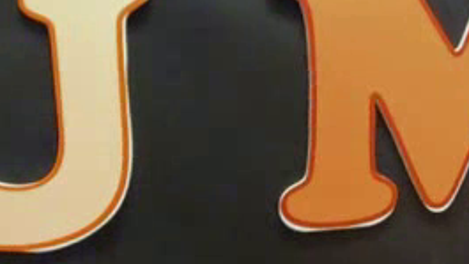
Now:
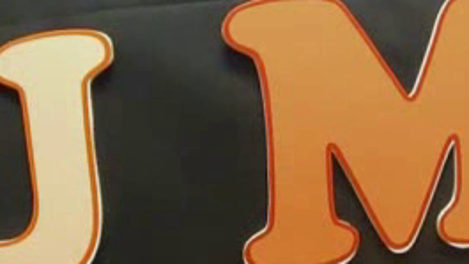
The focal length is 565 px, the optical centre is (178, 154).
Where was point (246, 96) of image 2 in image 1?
[290, 40]
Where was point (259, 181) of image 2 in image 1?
[299, 128]
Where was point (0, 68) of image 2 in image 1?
[29, 1]
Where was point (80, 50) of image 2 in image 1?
out of view
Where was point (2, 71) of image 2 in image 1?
[31, 4]
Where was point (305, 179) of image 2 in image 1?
[346, 129]
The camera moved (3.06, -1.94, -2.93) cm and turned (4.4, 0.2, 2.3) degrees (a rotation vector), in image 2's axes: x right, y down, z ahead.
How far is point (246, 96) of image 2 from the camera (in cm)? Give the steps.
In image 1: (290, 40)
Lens distortion: too large to triangulate
Depth by eye ≈ 54.9 cm
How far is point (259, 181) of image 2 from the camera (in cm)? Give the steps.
In image 1: (299, 128)
Lens distortion: small
With the camera's turn undone = (299, 128) rotated by (-4.4, -0.2, -2.3) degrees = (297, 167)
Parallax in x = 297 - 259 = 38 px
Pixels from centre = 297 - 178 = 119 px
Depth = (focal length × move right - pixels from centre × move ahead) / parallax = (565 × 3.06 - 119 × (-2.93)) / 38 = (1728.9 - (-348.67)) / 38 = 2077.57 / 38 = 54.7 cm
